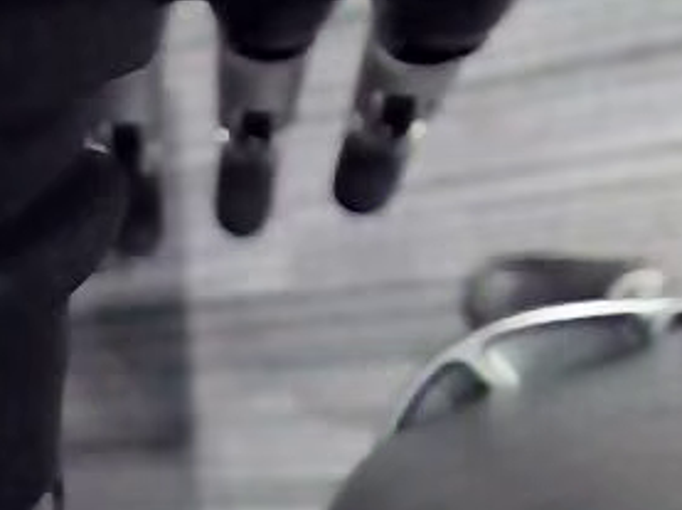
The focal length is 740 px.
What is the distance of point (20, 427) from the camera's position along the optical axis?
0.065 m

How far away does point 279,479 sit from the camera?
1.951 feet

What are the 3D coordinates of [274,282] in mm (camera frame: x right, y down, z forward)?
(-54, 22, 616)

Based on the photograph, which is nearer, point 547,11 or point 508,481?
point 508,481

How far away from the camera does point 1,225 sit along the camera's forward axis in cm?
5.7

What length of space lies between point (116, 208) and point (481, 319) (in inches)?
20.80

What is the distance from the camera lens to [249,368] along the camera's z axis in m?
0.611

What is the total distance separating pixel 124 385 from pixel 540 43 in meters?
0.422

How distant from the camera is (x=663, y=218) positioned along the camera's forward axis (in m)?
0.571

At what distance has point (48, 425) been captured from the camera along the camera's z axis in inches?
2.77

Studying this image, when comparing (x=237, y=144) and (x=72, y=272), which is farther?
(x=237, y=144)

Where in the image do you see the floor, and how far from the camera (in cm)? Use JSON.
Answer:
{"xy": [653, 72], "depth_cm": 58.6}

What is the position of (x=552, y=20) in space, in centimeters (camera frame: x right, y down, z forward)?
(14.7, -16.7, 60.4)

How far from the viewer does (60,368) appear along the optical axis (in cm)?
7.0

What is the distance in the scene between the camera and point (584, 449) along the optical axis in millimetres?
132

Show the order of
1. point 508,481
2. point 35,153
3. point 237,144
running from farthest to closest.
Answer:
point 237,144 → point 508,481 → point 35,153

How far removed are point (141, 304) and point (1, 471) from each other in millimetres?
588
